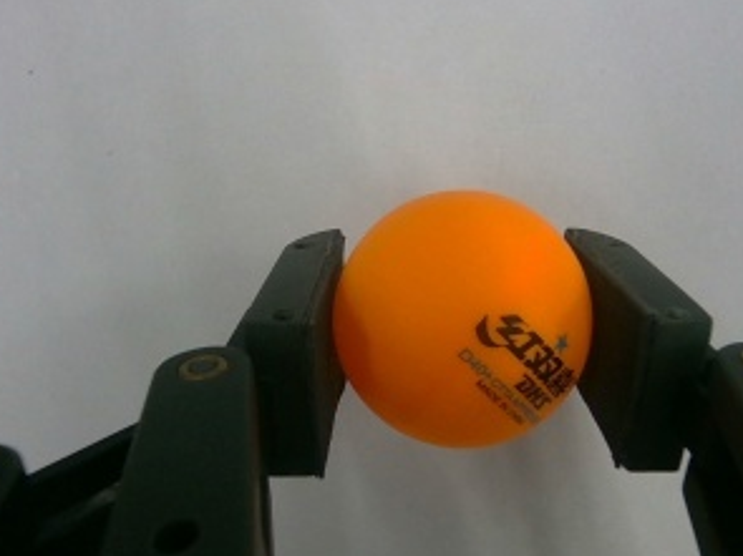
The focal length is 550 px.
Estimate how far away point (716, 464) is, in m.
0.070
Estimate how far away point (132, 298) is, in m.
0.129
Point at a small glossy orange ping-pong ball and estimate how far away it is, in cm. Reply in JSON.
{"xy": [464, 310], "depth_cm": 8.2}
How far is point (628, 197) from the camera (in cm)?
12.5
